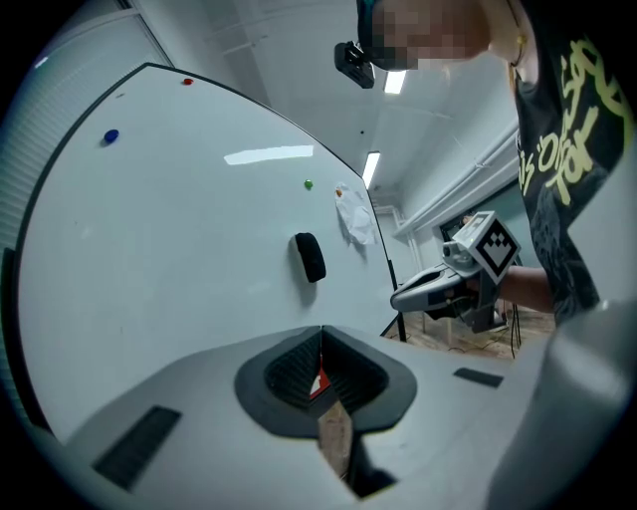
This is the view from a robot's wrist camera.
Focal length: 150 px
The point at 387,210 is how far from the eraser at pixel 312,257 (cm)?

Best guess: 397.3 centimetres.

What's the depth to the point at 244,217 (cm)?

Approximately 27.0 centimetres.

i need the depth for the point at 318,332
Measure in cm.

It's roughly 9.9 centimetres from the lens.

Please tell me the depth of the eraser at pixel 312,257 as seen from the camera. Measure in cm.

It's 31.8 centimetres away.

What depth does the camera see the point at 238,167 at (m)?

Approximately 0.283 metres.

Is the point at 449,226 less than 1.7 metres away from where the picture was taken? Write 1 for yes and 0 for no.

0

